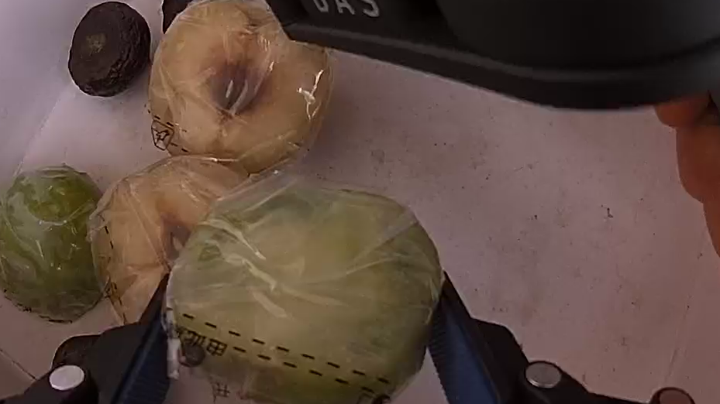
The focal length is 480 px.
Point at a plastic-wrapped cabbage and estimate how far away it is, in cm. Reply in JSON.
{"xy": [302, 293], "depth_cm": 9.3}
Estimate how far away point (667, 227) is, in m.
0.162
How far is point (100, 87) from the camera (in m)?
0.171
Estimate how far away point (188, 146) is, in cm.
15.4
